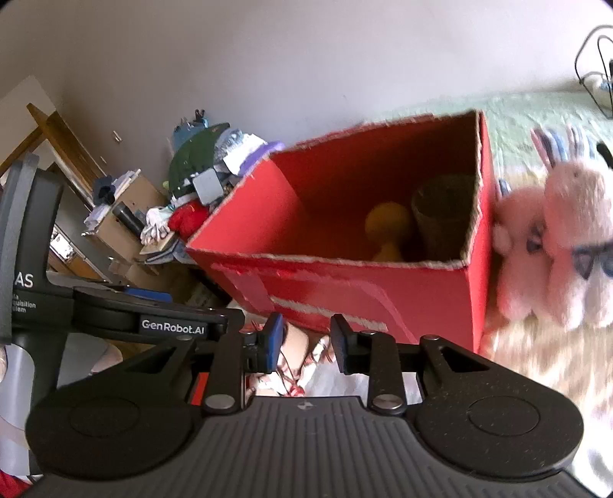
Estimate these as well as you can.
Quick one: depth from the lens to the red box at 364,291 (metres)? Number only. 0.178
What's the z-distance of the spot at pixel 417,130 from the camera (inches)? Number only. 10.4
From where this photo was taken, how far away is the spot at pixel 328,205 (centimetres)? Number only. 43.6
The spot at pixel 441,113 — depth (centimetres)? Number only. 52.3
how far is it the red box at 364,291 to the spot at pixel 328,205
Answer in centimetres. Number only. 27.4
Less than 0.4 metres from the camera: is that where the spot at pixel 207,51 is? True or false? false
